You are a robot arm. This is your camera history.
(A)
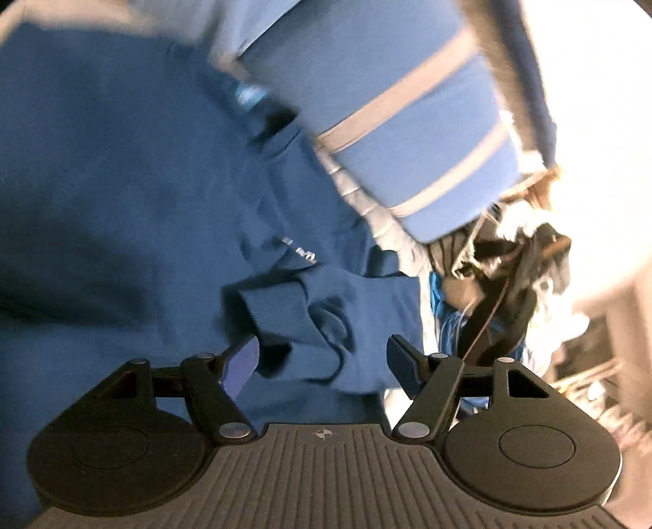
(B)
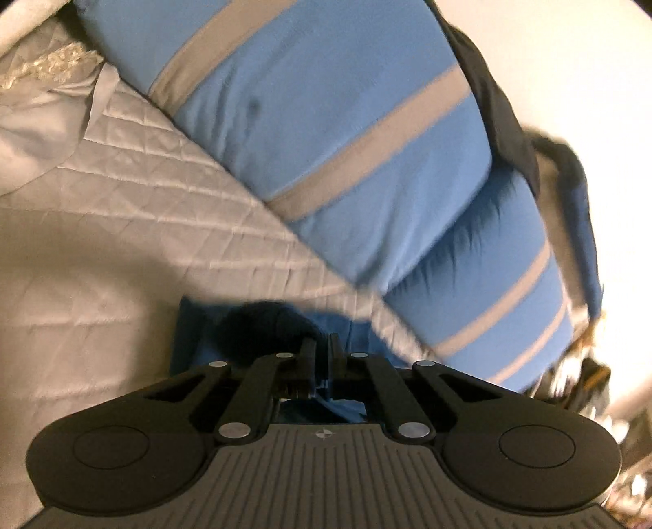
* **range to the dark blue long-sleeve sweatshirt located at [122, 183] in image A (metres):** 0.145
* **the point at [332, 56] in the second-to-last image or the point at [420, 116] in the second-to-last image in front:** point at [332, 56] in the second-to-last image
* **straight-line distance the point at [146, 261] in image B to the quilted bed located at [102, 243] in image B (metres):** 0.037
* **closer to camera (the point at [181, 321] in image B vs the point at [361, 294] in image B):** point at [181, 321] in image B
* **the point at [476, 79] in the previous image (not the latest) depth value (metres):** 0.347
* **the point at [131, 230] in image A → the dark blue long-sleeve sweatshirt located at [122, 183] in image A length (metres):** 0.030
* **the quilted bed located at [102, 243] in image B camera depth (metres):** 0.167
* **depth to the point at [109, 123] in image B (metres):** 0.199
